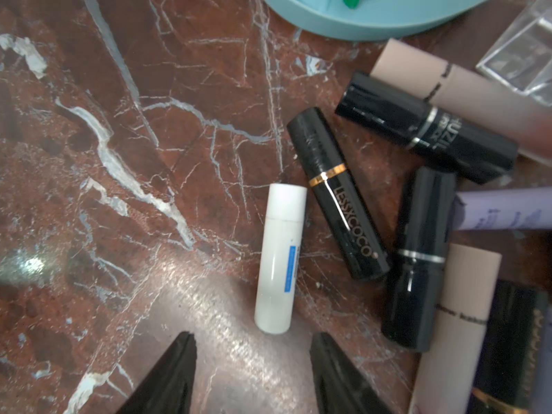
If I drew a straight line from point <235, 177> to the veined red-marble tabletop at <107, 178>, how long would it be? (in centimetres) Return JSON.
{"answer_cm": 8.1}
Please compute the straight-line distance between point <230, 302> and point <26, 354>. (in centimetres) Return JSON.
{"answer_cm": 14.4}
distance from camera to the veined red-marble tabletop at <107, 178>? (in centimetres) Return JSON.
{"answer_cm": 13.5}
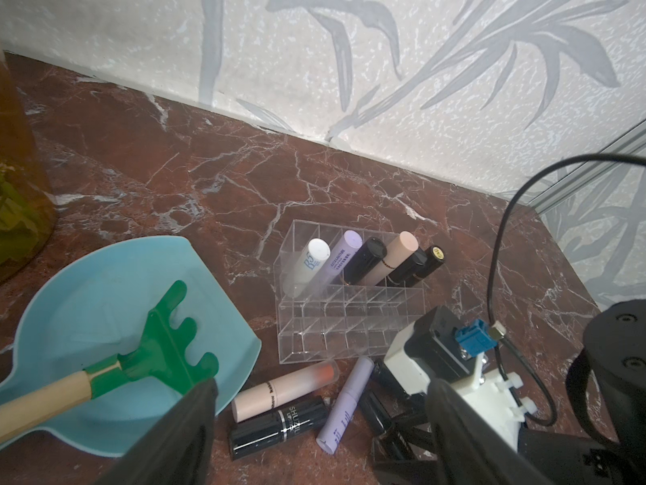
If I drew a straight line from the green rake at <160, 348> to point <323, 35>, how long would it be? (in centimetres) Return JSON.
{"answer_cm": 38.8}
Please compute the straight-line distance between point <611, 297> and the teal dustpan at <102, 302>. (in centimetres) Return JSON.
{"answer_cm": 88.8}
distance from camera to point <609, 214>? (in centimetres) Return JSON.
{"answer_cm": 61.3}
